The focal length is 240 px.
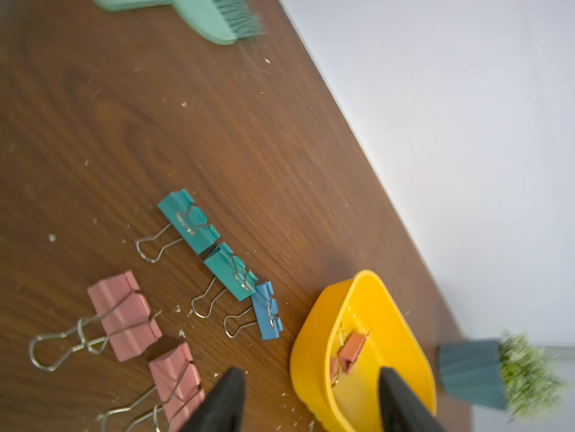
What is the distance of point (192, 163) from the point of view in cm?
25.3

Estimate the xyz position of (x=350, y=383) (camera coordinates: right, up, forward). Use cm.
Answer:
(8.5, -21.2, 30.6)

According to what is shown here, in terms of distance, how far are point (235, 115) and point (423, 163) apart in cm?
40.9

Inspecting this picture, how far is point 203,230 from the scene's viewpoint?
22.2 cm

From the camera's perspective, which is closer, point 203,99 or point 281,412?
point 281,412

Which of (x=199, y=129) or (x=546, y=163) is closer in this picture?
(x=199, y=129)

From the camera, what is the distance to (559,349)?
598 mm

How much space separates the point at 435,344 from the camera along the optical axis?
527 millimetres

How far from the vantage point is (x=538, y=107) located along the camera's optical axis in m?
0.382

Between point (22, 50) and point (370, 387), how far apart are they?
0.480 m

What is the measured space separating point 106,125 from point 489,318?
930 millimetres

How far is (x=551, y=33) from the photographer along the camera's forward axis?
0.336 metres

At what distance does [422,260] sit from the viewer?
59.8 centimetres

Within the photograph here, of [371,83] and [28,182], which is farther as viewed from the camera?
[371,83]

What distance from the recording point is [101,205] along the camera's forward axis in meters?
0.196

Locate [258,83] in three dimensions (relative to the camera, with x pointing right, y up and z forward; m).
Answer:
(-0.038, 0.170, 0.354)

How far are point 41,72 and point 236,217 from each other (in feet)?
0.562

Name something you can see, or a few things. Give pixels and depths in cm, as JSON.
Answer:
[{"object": "pink clip", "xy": [178, 377], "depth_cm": 17.7}, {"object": "box", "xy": [318, 336], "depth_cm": 23.3}]
